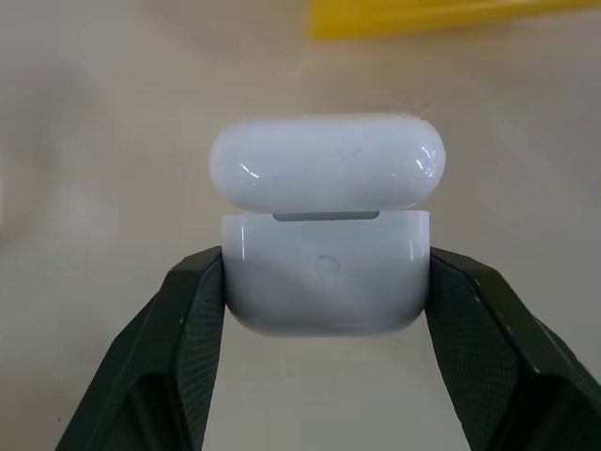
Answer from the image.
Operator: camera to the surface at (374,324) distance pls
Answer in centimetres. Leave out the unit.
Robot: 8.5
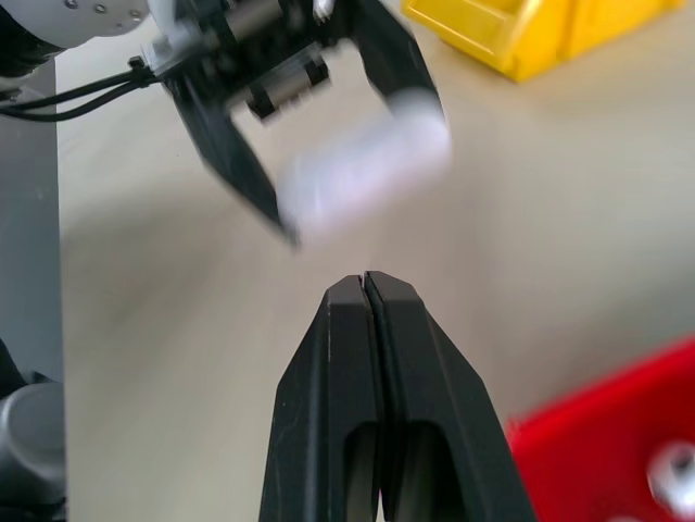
Operator: camera to the surface at (446,380) distance pls
Answer in centimetres. Leave out the unit.
Robot: 6.3
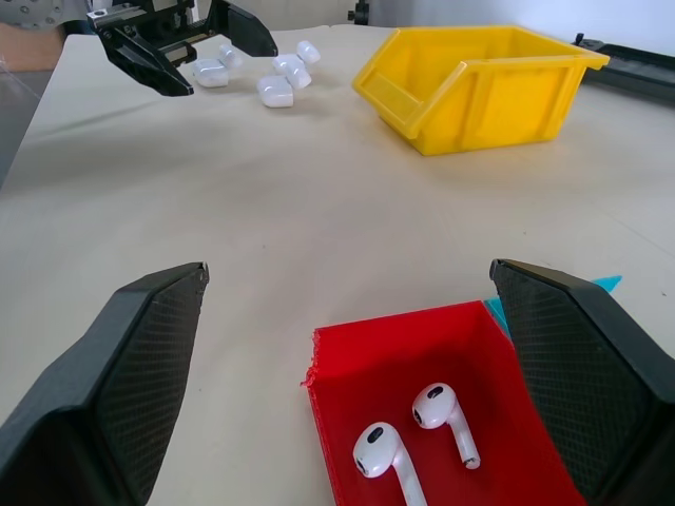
Operator: camera to the surface at (407,71) distance pls
Answer in centimetres. Leave out the unit.
Robot: 40.4
